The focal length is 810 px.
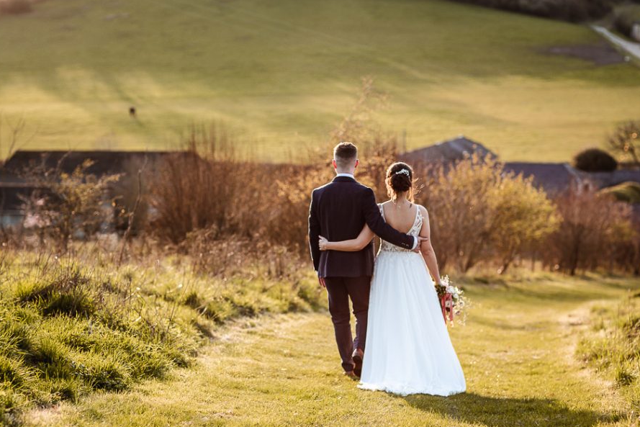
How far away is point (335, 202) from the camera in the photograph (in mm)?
9159

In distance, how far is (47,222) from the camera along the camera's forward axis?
68.0 ft

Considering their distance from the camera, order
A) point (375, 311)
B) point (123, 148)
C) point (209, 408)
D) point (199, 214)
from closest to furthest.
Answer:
point (209, 408) → point (375, 311) → point (199, 214) → point (123, 148)

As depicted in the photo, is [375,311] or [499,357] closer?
[375,311]

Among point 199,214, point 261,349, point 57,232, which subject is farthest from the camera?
point 199,214

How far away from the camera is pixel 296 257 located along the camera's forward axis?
1997cm

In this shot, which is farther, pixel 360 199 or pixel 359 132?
pixel 359 132

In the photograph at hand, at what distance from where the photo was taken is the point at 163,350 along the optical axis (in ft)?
30.8

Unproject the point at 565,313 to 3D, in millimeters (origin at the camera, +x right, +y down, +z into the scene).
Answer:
(6619, 2698, 21809)

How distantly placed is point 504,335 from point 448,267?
50.5 feet

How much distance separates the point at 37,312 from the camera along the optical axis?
28.7 ft

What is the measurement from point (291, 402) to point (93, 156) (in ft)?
187

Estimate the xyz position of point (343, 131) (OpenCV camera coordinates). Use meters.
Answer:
(0.68, -2.42, 23.87)

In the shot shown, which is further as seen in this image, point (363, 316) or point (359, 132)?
point (359, 132)

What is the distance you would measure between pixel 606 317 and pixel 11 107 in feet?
220

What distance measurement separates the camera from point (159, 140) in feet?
217

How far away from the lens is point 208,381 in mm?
8928

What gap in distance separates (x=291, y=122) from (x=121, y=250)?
191ft

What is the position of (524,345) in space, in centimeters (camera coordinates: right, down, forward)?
(375, 243, 1484)

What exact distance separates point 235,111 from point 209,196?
169 feet

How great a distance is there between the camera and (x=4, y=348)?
288 inches

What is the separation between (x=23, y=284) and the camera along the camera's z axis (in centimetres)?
919

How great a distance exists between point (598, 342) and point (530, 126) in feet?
205
